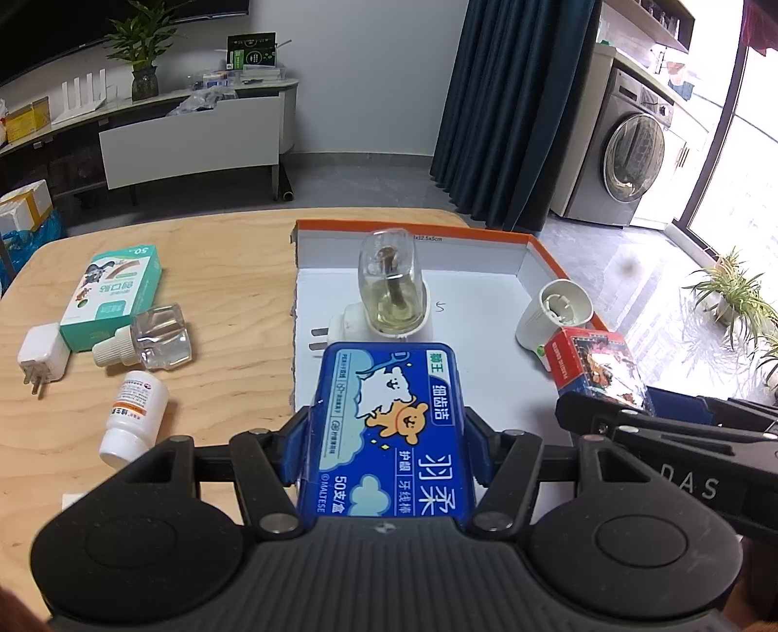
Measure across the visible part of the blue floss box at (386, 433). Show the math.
True size ≈ 5.4 cm
Edges: (307, 435), (463, 432)
Apparent size = sqrt((463 - 307)^2 + (435 - 432)^2) = 156 px
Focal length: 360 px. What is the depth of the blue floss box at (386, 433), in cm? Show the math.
Depth = focal length * true size / apparent size = 360 * 5.4 / 156 = 12.5 cm
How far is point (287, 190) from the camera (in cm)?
128.0
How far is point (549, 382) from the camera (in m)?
0.260
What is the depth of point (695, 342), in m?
1.092
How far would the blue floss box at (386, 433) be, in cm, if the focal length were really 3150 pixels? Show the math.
Depth = focal length * true size / apparent size = 3150 * 5.4 / 156 = 109.0 cm
